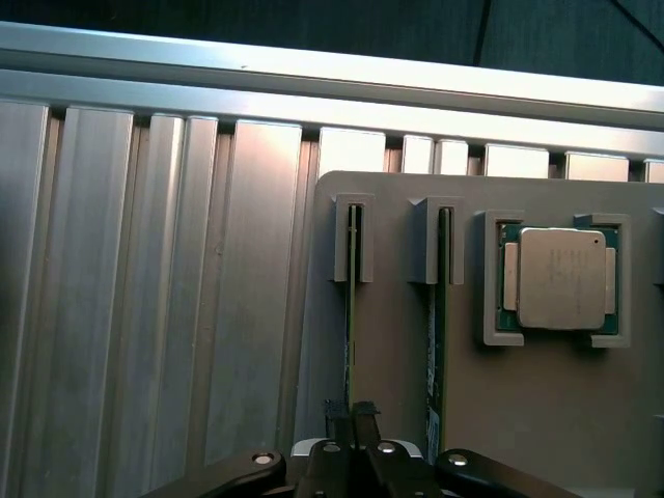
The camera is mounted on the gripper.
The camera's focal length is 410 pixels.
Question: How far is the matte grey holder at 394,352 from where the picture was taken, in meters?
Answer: Roughly 0.179 m.

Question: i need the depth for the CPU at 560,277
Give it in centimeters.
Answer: Roughly 16.9 cm.

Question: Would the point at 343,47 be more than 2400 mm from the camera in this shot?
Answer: Nope.

